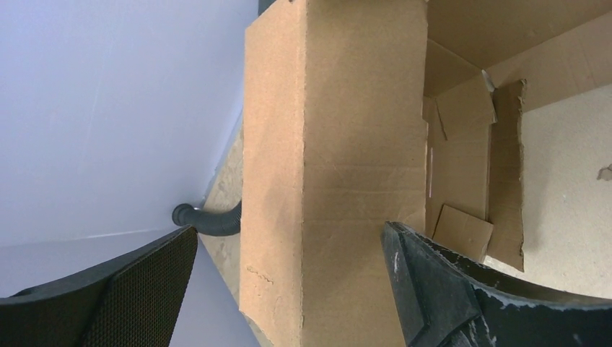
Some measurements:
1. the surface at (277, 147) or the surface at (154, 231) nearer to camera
The surface at (277, 147) is closer to the camera.
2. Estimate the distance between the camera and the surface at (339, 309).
I'd estimate 14.2 centimeters.
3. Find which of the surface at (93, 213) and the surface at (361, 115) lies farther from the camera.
the surface at (93, 213)
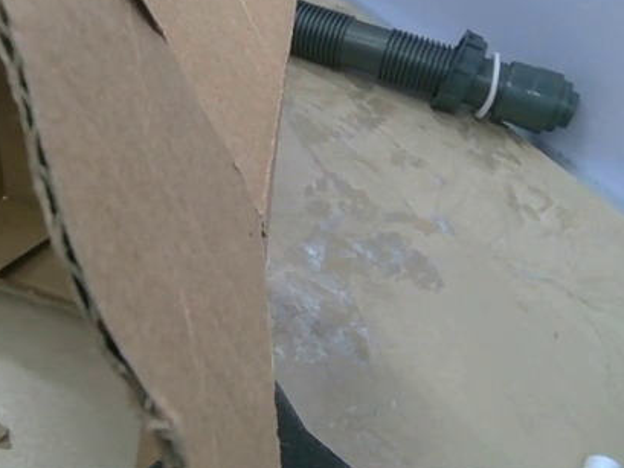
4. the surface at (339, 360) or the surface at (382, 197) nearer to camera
The surface at (339, 360) is closer to the camera.
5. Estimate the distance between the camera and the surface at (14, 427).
I'd estimate 34.5 centimeters.
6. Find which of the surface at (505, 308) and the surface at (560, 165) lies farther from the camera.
the surface at (560, 165)
